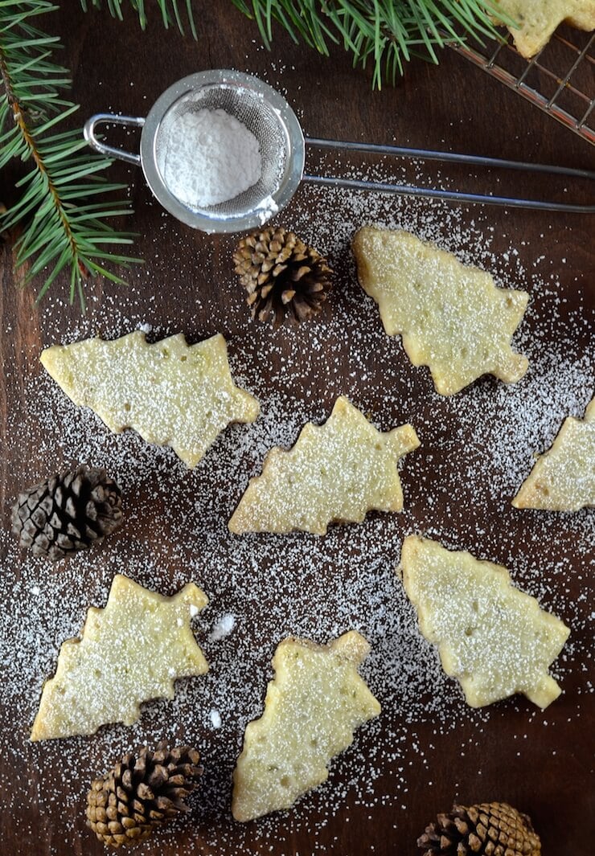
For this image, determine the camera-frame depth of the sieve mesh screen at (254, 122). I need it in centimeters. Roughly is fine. 55cm
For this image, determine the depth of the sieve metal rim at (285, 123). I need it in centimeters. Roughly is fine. 55cm
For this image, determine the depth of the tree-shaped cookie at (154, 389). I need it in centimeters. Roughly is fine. 58cm
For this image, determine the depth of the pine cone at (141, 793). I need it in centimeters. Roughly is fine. 55cm
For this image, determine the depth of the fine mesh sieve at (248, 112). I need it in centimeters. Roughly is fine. 55cm
